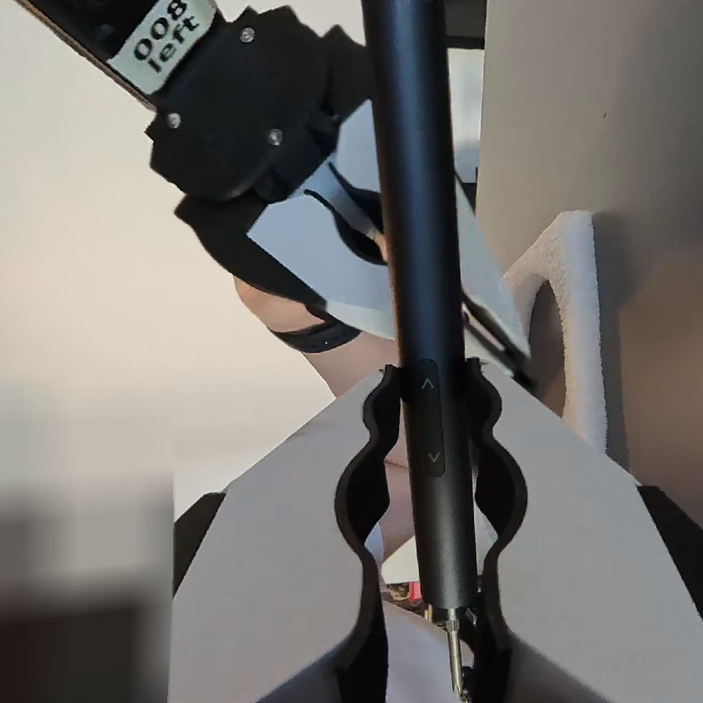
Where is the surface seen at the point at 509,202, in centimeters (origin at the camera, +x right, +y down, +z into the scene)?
(10.4, -9.0, 38.4)

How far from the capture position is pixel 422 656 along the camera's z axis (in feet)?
1.302

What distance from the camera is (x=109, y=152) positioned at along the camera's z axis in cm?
238.1

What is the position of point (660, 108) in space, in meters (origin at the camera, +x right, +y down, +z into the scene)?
(0.105, -0.079, 0.200)

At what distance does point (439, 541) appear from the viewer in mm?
150

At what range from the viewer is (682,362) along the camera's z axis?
18.3 cm

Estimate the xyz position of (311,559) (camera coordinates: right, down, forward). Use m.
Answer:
(-0.005, 0.029, 0.081)

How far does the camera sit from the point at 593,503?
0.085 m

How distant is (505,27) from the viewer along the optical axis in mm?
391

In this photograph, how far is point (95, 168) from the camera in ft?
7.862

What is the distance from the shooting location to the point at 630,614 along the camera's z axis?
0.067 m

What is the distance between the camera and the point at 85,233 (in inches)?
97.16
